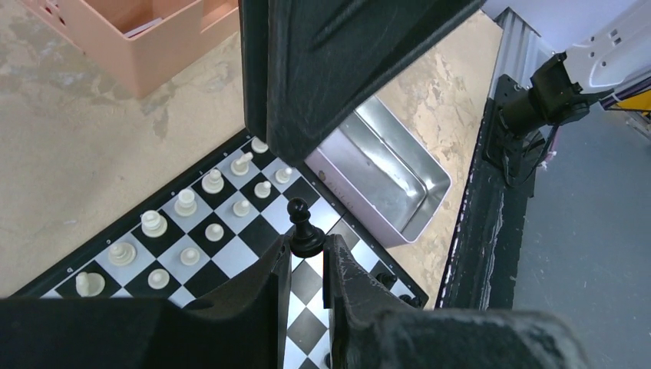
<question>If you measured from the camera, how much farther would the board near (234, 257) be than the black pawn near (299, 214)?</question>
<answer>About 17.3 centimetres.</answer>
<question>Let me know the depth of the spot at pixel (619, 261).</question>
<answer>About 57.5 centimetres.</answer>
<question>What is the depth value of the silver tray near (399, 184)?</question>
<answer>About 43.3 centimetres.</answer>
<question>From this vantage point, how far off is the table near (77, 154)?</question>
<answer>About 29.3 centimetres.</answer>
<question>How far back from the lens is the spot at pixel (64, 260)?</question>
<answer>About 25.4 centimetres.</answer>
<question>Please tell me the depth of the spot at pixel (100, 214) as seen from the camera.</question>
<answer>About 28.6 centimetres.</answer>
